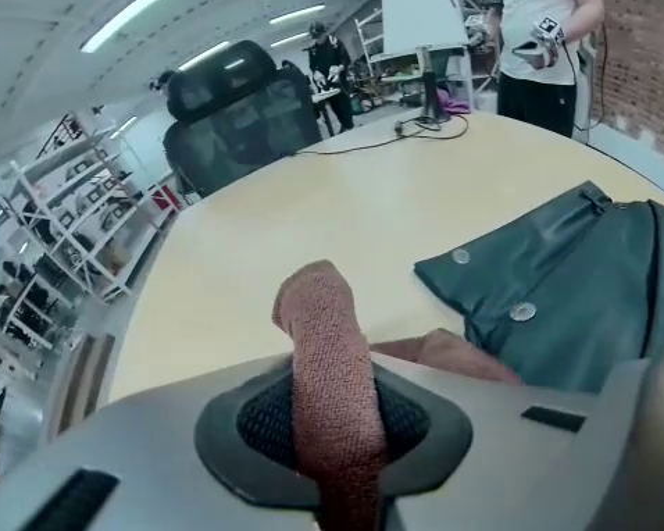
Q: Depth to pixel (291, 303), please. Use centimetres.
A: 10 centimetres.
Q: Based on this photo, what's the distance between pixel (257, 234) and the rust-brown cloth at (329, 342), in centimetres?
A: 30 centimetres.
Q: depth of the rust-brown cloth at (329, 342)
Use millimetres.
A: 88 millimetres.
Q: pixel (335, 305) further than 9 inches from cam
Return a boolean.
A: False
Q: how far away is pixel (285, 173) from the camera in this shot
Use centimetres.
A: 51 centimetres.
